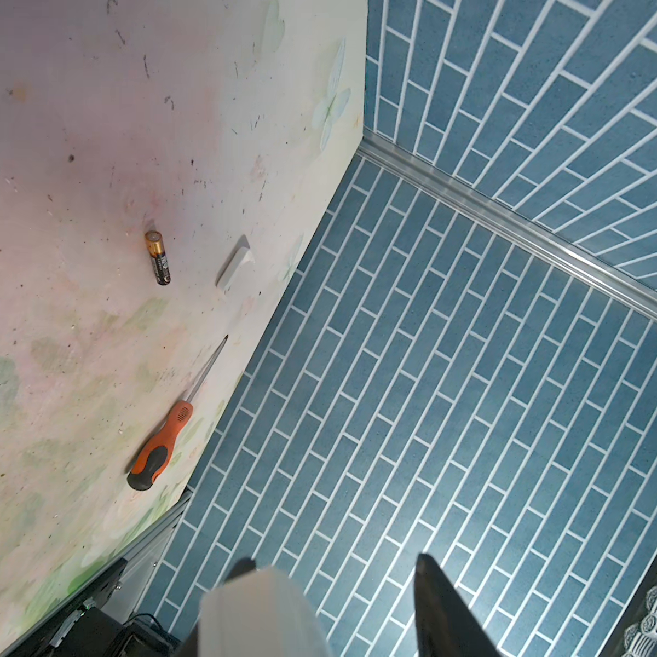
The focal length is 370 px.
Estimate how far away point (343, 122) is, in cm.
51.7
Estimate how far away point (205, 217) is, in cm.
30.5
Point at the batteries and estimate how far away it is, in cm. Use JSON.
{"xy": [157, 258], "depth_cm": 26.1}
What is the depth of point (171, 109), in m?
0.217
